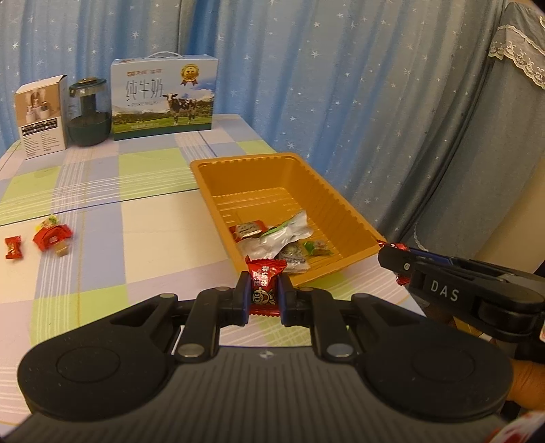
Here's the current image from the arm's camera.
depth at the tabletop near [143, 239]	0.348 meters
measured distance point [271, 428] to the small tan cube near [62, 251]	0.387 meters
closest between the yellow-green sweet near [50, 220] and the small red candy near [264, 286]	the small red candy
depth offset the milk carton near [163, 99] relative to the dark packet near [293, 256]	0.209 meters
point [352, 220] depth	0.376 meters
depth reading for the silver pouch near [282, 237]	0.343 meters
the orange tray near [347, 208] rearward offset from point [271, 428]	0.351 meters
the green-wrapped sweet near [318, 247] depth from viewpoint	0.379 meters
